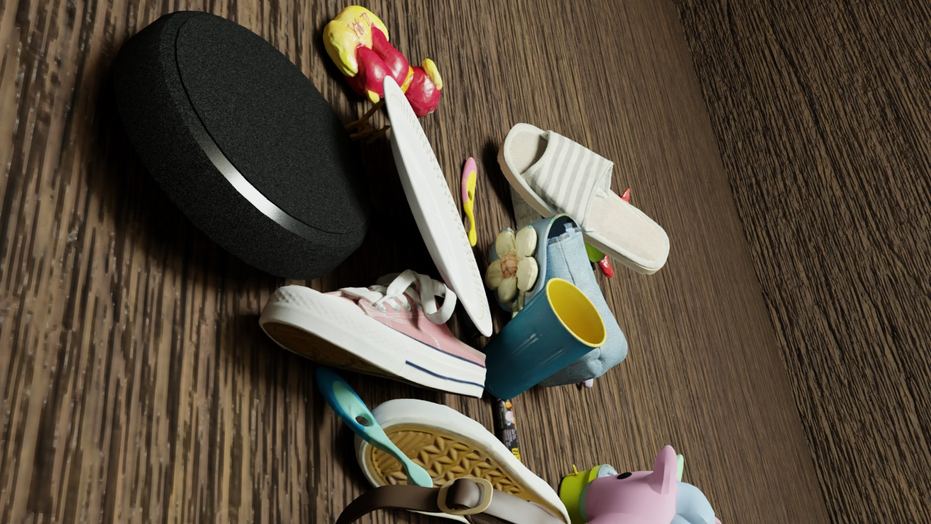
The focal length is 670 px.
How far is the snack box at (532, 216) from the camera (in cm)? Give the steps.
Edge pixels: (510, 192), (602, 260)
True size across the line of sight ≈ 15.7 cm
Size in pixels = √((602 − 510)² + (260 − 192)²) = 114 px
Depth = focal length × true size / size in pixels = 670 × 15.7 / 114 = 92.3 cm
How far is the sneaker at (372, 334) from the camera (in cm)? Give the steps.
Edge pixels: (263, 307), (485, 357)
True size across the line of sight ≈ 17.7 cm
Size in pixels = √((485 − 263)² + (357 − 307)²) = 228 px
Depth = focal length × true size / size in pixels = 670 × 17.7 / 228 = 52.0 cm
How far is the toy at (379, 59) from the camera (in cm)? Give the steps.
Edge pixels: (328, 22), (436, 109)
True size across the line of sight ≈ 13.8 cm
Size in pixels = √((436 − 328)² + (109 − 22)²) = 139 px
Depth = focal length × true size / size in pixels = 670 × 13.8 / 139 = 66.5 cm
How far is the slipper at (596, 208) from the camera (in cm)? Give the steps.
Edge pixels: (502, 145), (669, 247)
True size across the line of sight ≈ 25.4 cm
Size in pixels = √((669 − 502)² + (247 − 145)²) = 196 px
Depth = focal length × true size / size in pixels = 670 × 25.4 / 196 = 86.8 cm
